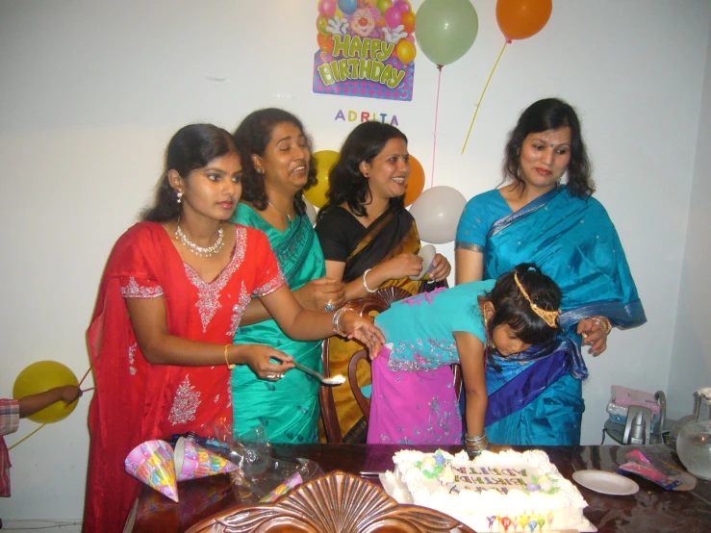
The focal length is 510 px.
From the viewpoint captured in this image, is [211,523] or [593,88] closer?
[211,523]

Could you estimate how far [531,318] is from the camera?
169 cm

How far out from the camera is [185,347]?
5.09 ft

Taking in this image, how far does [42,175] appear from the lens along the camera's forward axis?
98.2 inches

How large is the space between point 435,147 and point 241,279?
58.2 inches

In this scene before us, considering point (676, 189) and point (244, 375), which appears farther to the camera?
point (676, 189)

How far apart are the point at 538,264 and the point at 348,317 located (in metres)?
0.87

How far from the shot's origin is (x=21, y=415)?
2.25 meters

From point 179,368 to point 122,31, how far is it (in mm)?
1771

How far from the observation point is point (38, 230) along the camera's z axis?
2.52m

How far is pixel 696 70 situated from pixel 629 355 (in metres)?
1.65

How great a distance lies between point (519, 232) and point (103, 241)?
1.99 m

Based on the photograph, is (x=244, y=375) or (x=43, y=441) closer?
(x=244, y=375)

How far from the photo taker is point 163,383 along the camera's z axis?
5.38ft

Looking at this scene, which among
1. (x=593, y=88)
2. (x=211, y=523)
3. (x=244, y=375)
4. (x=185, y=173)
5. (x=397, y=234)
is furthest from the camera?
(x=593, y=88)

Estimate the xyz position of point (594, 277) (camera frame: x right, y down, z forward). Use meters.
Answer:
(0.98, 0.05, 2.11)

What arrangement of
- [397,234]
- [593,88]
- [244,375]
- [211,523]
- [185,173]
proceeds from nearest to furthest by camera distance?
[211,523]
[185,173]
[244,375]
[397,234]
[593,88]

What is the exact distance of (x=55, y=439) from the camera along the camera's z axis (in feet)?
8.63

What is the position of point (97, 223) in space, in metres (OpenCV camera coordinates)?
(-1.28, -0.21, 2.56)

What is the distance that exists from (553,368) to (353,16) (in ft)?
6.27

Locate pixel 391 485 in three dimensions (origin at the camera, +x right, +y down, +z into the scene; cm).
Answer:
(8, 51, 120)

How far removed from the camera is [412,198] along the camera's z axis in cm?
264

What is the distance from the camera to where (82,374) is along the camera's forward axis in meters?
2.62
